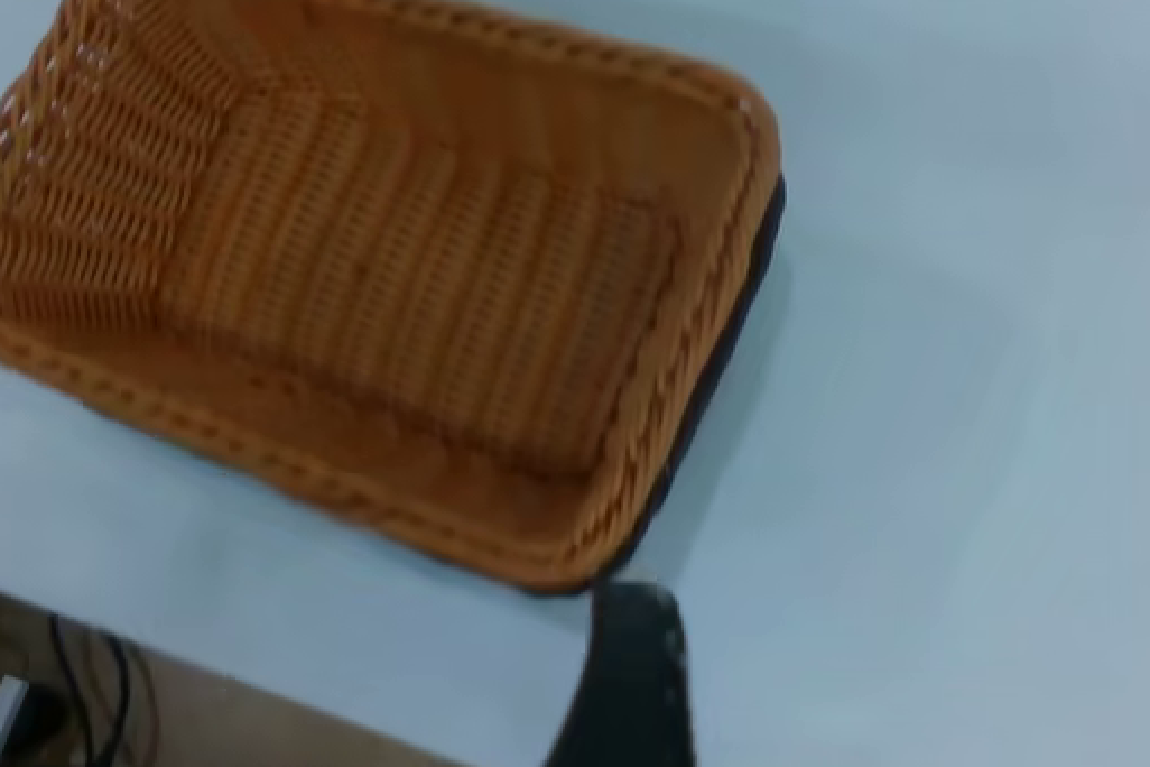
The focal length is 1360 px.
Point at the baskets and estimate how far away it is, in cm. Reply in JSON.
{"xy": [379, 252], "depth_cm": 60.7}
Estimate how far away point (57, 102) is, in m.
0.570
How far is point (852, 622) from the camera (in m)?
0.561
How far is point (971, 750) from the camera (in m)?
0.537
